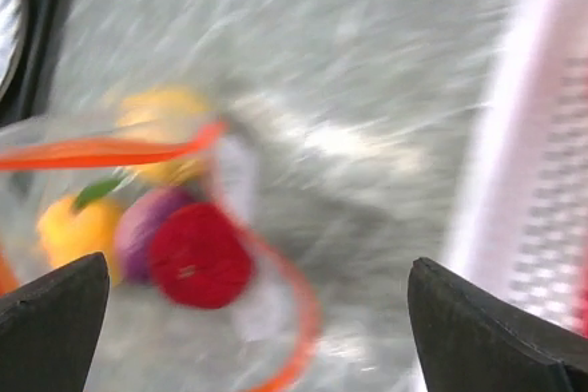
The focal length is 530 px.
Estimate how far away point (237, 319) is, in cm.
40.8
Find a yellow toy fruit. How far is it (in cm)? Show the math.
Location: (70, 233)
Edges: (40, 239), (112, 240)
Apparent span = √((112 - 40)² + (240 - 239)²) = 72 px
True span ≈ 5.6 cm
Distance = focal length · true span / apparent span = 530 · 5.6 / 72 = 41.2 cm
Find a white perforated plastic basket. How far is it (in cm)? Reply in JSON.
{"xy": [548, 159], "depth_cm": 32.5}
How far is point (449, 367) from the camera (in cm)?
11.4
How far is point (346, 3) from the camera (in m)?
0.386
